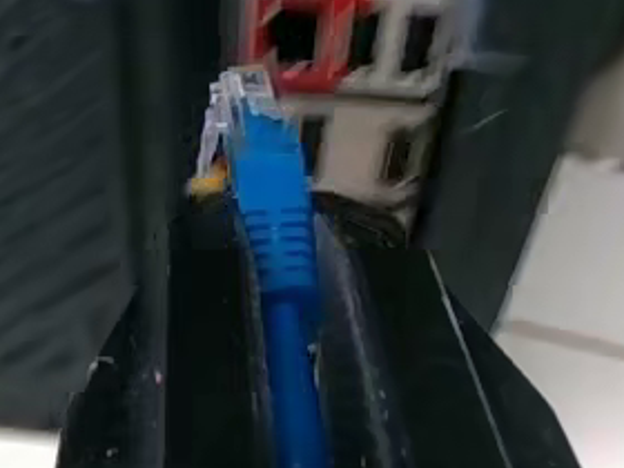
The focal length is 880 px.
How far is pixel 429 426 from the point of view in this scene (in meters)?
0.06

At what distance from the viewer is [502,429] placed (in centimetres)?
6.6

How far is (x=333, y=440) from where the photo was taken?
7.3 cm

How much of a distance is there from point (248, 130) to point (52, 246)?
0.09 m

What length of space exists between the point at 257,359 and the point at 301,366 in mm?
13

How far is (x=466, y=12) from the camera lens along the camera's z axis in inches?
5.69

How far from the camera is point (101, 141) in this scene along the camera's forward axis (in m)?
0.16

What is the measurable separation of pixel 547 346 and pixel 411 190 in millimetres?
105

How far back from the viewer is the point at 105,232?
17.6 cm

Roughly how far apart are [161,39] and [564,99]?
2.76 inches

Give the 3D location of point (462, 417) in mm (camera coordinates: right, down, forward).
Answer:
(10, 13, 66)

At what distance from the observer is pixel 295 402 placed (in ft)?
0.25

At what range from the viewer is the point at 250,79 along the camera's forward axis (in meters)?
0.12

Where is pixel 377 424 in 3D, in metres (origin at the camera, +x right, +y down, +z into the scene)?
(0.004, 0.013, 0.066)

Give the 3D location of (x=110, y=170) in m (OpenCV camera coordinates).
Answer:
(-0.038, -0.012, 0.164)

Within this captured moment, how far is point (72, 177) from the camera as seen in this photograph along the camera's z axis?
6.48 inches

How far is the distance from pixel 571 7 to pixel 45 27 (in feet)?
0.28

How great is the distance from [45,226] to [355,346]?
0.12 m
